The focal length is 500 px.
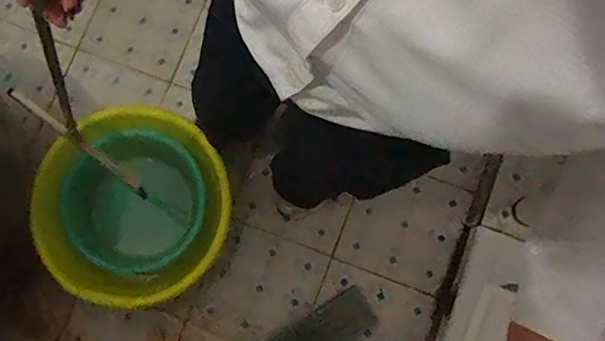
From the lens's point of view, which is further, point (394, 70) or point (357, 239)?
point (357, 239)

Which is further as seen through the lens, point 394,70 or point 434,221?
point 434,221

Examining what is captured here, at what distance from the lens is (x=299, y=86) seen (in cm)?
37.1

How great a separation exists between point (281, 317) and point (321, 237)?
231 mm

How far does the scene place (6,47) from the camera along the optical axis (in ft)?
4.408

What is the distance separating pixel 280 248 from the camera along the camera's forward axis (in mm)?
1314

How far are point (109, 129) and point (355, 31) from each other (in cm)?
106.3

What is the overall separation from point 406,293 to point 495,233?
0.261 m

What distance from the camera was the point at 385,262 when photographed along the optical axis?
4.339ft

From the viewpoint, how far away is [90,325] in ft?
4.183

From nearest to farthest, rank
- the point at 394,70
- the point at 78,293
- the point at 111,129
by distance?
the point at 394,70 < the point at 78,293 < the point at 111,129

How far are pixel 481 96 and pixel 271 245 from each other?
110.1cm

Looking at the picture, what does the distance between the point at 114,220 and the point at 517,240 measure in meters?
1.002

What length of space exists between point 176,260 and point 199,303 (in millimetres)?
157

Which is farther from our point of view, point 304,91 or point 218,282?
point 218,282

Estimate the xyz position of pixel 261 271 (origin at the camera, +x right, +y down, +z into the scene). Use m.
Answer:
(-0.110, 0.264, 1.302)

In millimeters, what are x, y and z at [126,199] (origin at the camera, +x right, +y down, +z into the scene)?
(-470, 78, 1295)

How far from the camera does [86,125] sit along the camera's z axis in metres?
1.171

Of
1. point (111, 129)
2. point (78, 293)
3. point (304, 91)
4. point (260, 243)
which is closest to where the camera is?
point (304, 91)

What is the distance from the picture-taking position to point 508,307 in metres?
1.245

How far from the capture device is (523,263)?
1237 millimetres

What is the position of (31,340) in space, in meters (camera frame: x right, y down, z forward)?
(-0.674, 0.424, 1.163)

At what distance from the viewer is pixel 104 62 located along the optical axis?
54.00 inches
